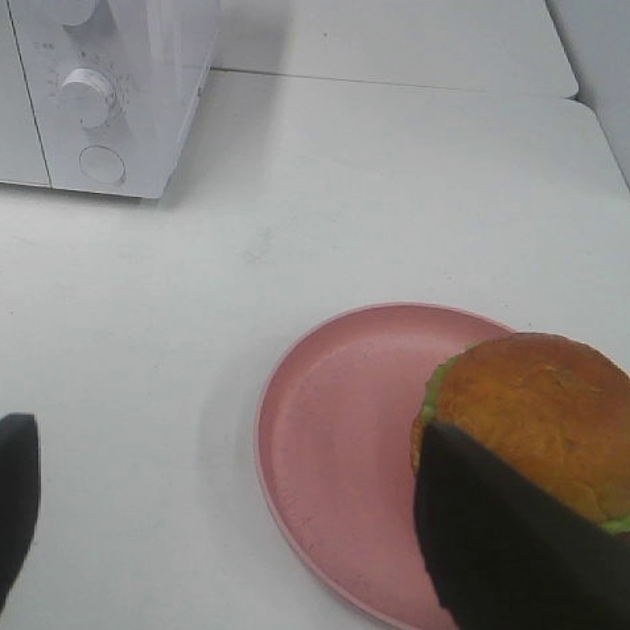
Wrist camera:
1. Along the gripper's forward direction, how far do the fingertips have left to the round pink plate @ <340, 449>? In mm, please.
224mm.
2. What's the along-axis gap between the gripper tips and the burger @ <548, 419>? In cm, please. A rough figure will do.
15cm.
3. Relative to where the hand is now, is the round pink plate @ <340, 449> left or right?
Right.
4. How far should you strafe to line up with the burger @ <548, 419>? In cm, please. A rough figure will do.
Right by 14cm.
